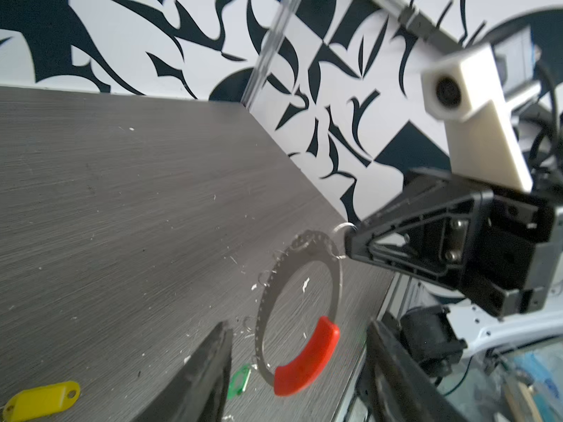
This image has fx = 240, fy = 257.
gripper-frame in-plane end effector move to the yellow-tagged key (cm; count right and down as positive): -23.1, +15.9
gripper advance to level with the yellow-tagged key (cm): 5.7
